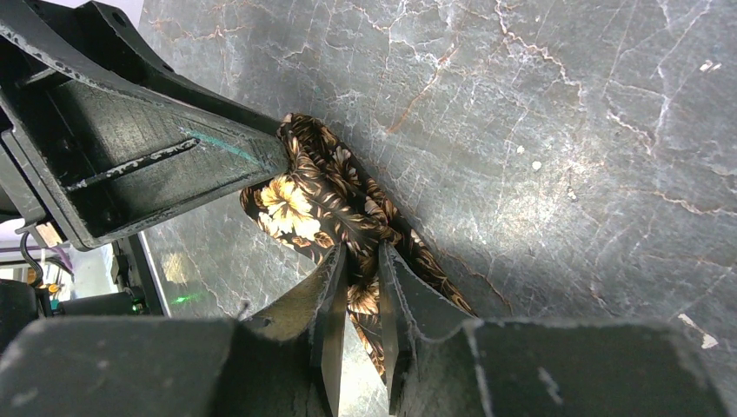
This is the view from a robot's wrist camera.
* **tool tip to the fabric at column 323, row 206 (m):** 0.025
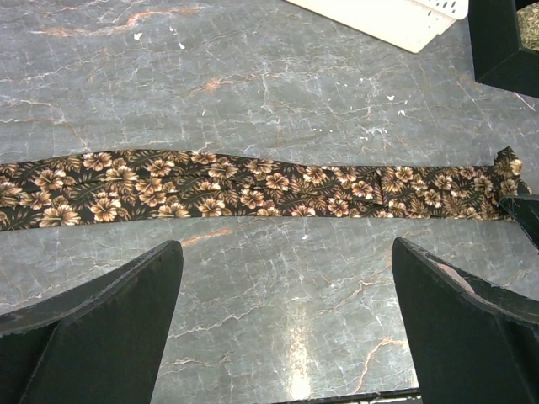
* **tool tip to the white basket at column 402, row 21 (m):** 0.421
